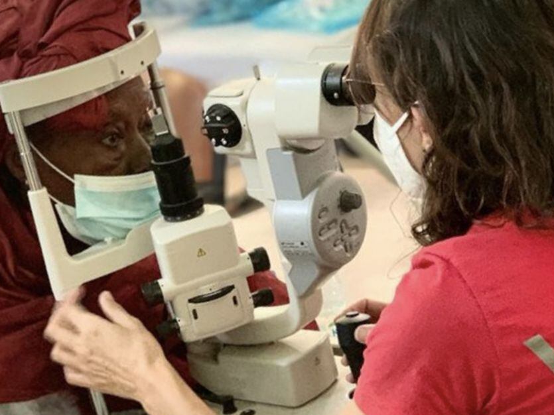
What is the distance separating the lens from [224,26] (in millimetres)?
3514

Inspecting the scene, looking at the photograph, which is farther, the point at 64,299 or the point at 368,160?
the point at 368,160

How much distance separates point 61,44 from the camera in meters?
1.18

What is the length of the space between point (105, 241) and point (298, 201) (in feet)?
0.78

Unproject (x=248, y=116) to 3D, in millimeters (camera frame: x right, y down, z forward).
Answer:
(-31, -100, 1152)

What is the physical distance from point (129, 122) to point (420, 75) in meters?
0.46

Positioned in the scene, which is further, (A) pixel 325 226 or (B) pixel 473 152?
(A) pixel 325 226

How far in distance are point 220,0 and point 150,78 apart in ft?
7.66

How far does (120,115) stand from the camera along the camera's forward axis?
1267 millimetres

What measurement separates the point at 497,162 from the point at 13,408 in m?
0.65

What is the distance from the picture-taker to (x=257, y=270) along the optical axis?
1197mm

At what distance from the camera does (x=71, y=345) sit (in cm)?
117

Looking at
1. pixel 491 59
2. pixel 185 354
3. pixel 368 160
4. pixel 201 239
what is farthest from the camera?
pixel 368 160

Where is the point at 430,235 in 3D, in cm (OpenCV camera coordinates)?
(15, 3, 104)

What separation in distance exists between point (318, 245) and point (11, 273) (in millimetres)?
378

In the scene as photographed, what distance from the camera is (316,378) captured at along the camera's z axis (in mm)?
1245

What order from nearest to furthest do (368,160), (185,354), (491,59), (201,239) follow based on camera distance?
(491,59), (201,239), (185,354), (368,160)

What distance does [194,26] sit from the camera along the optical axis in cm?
356

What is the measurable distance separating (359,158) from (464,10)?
5.41 ft

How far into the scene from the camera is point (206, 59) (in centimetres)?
328

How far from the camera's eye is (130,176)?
48.6 inches

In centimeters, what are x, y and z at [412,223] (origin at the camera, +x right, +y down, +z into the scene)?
(14, 2, 108)

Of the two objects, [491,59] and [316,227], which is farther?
[316,227]
